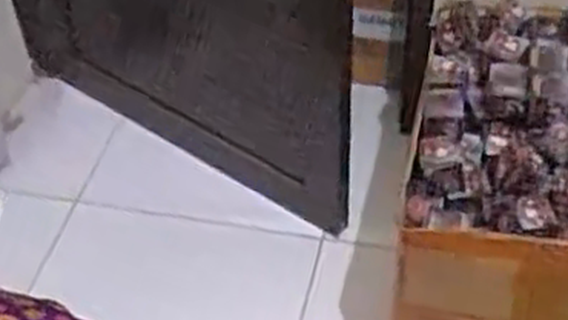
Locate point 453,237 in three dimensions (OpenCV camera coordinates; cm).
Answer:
(24.3, 11.2, 127.0)

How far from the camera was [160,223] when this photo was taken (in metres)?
1.93

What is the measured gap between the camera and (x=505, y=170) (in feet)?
4.48

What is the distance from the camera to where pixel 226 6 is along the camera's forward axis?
1.74 metres

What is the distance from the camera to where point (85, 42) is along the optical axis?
1999mm

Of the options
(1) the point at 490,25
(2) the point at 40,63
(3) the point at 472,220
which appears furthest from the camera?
(2) the point at 40,63

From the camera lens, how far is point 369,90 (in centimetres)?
237.3

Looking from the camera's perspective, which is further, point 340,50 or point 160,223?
point 160,223

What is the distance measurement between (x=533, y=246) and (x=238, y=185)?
875 mm

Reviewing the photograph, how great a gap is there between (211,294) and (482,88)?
0.75 meters

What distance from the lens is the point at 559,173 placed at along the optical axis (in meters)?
1.32

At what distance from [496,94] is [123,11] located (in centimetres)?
82.2

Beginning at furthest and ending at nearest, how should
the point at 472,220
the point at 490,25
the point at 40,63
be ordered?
the point at 40,63 > the point at 490,25 > the point at 472,220

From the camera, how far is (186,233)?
6.296 ft

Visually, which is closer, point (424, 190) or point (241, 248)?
point (424, 190)

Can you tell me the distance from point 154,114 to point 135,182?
0.576 ft

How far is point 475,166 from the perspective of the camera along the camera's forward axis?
4.408ft

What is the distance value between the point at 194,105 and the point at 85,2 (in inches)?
11.99

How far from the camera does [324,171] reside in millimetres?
1843

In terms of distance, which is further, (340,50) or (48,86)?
(48,86)

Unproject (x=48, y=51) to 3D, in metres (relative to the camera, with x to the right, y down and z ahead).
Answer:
(-0.506, -0.237, 2.069)

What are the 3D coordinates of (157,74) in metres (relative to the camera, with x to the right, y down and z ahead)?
(-0.258, -0.178, 1.931)

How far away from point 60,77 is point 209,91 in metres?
0.40
